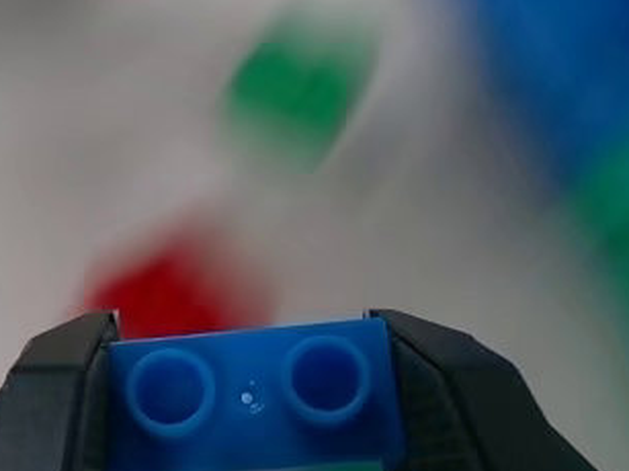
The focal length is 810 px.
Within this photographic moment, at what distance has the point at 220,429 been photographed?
85 millimetres

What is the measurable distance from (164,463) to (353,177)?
6.89 inches

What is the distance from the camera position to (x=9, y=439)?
0.067m

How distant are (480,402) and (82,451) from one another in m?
0.036

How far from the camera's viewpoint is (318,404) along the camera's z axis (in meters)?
0.088

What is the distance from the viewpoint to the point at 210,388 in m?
0.085

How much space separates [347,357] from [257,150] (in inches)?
6.87

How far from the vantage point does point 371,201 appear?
0.245 metres

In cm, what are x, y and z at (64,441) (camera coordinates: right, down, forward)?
(-2.1, 1.8, 6.7)

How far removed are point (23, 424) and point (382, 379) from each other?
1.53 inches

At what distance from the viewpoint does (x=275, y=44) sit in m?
0.252

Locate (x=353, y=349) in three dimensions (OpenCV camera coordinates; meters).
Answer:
(0.004, 0.012, 0.089)

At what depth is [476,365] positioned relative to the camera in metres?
0.081

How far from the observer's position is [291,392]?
8.6cm

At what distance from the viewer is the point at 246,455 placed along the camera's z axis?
85 mm

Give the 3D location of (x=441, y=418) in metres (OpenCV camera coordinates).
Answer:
(0.012, 0.017, 0.077)
